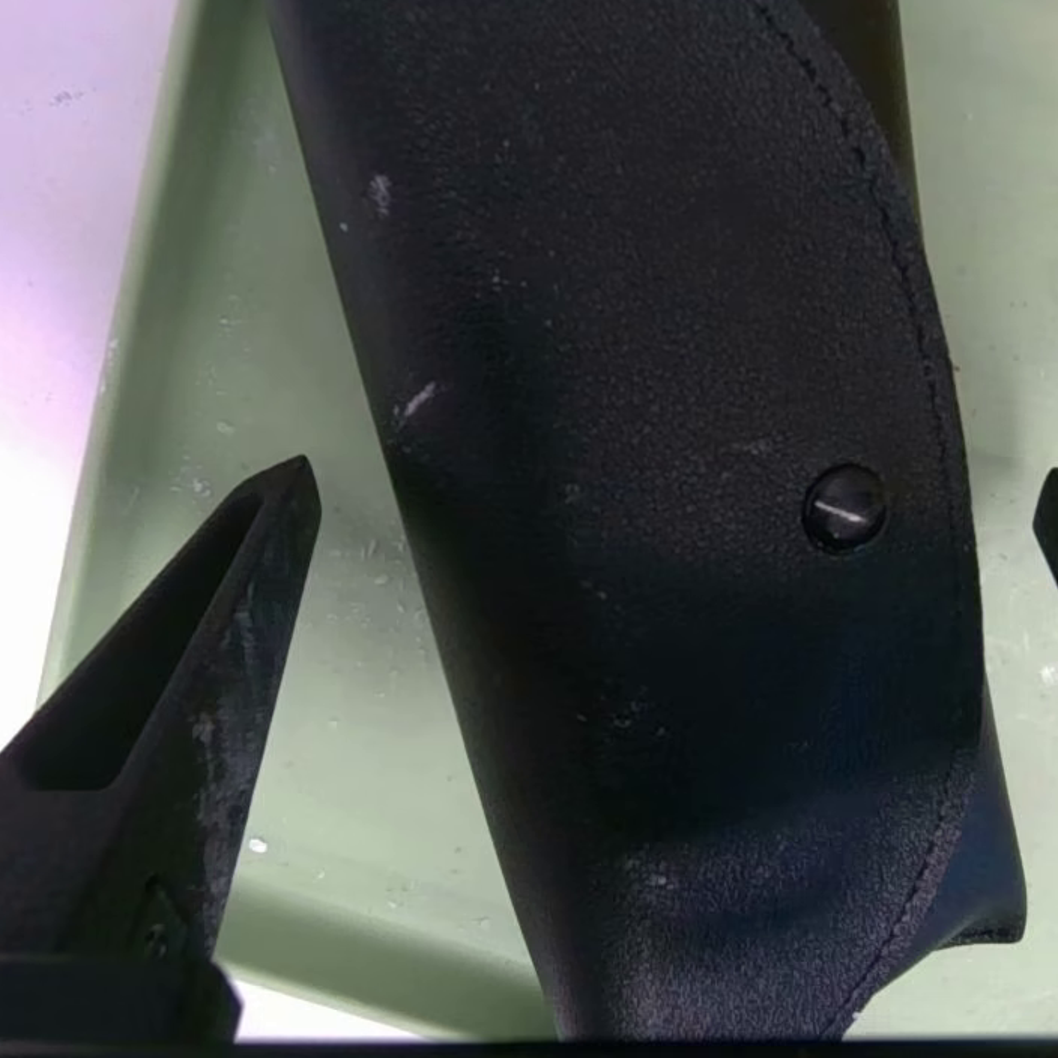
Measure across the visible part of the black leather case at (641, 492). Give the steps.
Actual size ≈ 6.4 cm
Endpoints: (406, 529), (962, 442)
Apparent size = √((962 - 406)² + (529 - 442)²) = 563 px
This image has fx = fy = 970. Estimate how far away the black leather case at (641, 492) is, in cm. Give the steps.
Distance from the camera = focal length × actual size / apparent size = 970 × 6.4 / 563 = 11.0 cm
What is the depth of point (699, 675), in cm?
10.9
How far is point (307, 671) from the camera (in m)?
0.150
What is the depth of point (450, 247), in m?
0.096
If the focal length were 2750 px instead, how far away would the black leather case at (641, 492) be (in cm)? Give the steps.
Distance from the camera = focal length × actual size / apparent size = 2750 × 6.4 / 563 = 31.3 cm
